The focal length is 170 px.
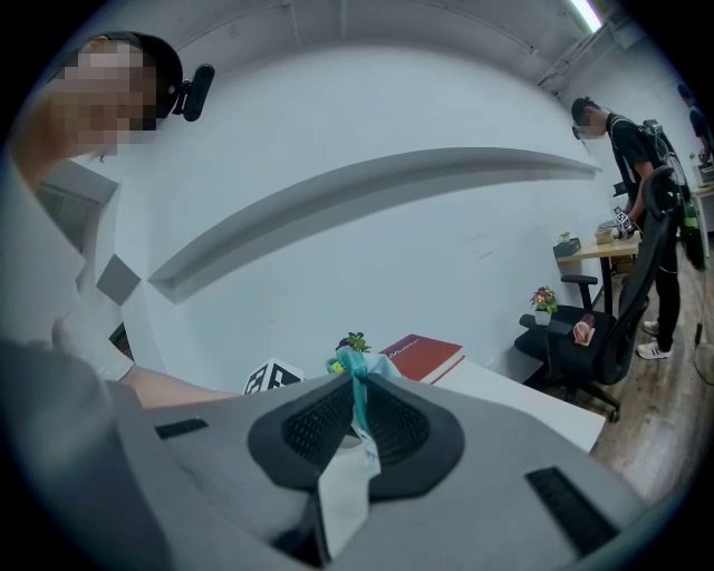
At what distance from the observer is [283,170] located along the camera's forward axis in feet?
1.734

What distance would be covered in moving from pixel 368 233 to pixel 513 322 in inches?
36.89

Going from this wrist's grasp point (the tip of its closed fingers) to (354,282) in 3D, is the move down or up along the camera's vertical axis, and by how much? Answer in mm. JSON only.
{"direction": "up", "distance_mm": 75}

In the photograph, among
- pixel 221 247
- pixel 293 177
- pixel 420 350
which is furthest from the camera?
pixel 221 247

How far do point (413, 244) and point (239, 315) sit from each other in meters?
0.847

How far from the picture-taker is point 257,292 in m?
0.674

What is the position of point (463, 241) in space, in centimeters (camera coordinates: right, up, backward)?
(50.3, 22.6, -72.6)

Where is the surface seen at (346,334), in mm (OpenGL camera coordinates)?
(-56, -194, -696)

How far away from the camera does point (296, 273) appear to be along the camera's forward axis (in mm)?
683

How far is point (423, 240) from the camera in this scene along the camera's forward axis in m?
0.713

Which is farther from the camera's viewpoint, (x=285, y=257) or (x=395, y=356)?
(x=285, y=257)

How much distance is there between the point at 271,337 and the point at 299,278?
0.958 ft

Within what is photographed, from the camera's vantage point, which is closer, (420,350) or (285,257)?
(420,350)

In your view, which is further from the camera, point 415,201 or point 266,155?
point 415,201

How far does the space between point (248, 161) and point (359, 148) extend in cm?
46.0

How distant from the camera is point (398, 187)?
27.83 inches

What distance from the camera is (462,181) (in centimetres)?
72.8

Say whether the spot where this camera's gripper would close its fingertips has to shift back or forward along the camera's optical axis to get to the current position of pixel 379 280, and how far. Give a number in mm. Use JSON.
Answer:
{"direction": "forward", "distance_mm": 596}

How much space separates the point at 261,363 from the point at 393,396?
814mm

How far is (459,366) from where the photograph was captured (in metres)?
0.376

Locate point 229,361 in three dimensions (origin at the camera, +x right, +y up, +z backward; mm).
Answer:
(-640, -363, -666)

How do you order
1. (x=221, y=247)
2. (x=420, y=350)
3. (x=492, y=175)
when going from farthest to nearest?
(x=492, y=175)
(x=221, y=247)
(x=420, y=350)

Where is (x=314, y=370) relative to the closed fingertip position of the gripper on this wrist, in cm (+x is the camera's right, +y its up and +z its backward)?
(-19.4, -31.3, -58.1)

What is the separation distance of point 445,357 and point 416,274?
15.80 inches

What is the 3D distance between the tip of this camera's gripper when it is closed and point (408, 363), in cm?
39.6

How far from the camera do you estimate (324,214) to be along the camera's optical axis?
2.257ft

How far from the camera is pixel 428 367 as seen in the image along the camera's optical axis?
37.9 cm
